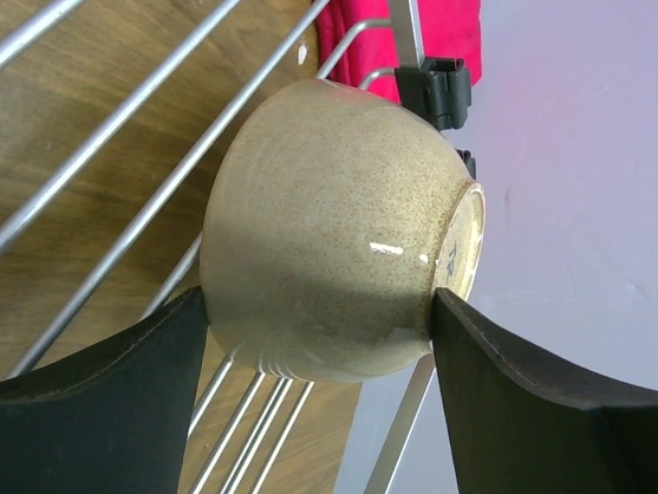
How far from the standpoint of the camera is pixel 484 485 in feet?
0.301

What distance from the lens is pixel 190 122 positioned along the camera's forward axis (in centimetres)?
18.4

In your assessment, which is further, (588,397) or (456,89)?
(456,89)

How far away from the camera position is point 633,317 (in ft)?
1.244

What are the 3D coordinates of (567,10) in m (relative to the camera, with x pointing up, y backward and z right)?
(0.229, -0.434, 0.230)

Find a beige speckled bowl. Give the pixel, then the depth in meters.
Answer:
(334, 235), 0.129 meters

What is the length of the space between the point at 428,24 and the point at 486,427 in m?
0.300

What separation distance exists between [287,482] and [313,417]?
4.8cm

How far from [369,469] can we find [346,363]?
0.372m

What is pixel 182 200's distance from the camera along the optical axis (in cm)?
19.1

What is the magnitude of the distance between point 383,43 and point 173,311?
0.212m

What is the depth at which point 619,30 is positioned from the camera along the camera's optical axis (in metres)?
0.412

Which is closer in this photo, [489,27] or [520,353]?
[520,353]

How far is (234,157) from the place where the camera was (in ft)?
0.448

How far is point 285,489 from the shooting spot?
340mm

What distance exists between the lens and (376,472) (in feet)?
0.710

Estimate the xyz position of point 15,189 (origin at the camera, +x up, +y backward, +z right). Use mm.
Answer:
(17, -135, -91)

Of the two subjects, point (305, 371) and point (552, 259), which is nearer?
point (305, 371)
